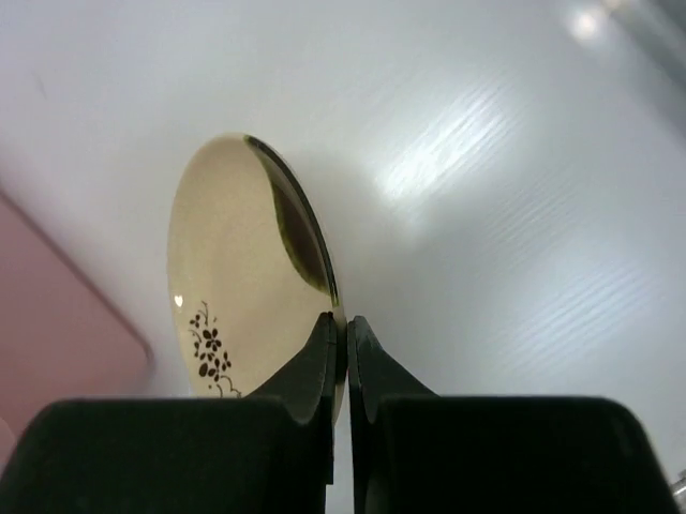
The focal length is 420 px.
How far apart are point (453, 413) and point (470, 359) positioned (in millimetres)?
244

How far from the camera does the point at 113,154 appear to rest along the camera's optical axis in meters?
0.290

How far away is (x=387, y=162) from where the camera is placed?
10.05 inches

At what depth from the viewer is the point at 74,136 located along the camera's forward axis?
29.4cm

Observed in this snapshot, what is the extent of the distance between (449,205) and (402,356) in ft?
0.327

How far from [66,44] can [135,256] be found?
15.1 centimetres

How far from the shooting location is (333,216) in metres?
0.267

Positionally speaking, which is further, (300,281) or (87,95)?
(87,95)

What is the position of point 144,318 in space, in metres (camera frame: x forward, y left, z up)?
(0.303, 0.149, -0.041)

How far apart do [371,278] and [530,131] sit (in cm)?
12.7

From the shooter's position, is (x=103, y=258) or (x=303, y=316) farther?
(x=103, y=258)

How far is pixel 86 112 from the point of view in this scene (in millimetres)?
289

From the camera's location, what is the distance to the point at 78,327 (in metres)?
0.313

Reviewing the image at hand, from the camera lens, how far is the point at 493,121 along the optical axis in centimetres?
24.1

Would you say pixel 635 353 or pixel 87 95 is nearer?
pixel 635 353

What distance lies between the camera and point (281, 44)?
258mm

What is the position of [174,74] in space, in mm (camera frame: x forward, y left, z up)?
(273, 115, 123)

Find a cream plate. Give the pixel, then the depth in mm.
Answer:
(244, 278), 184 mm
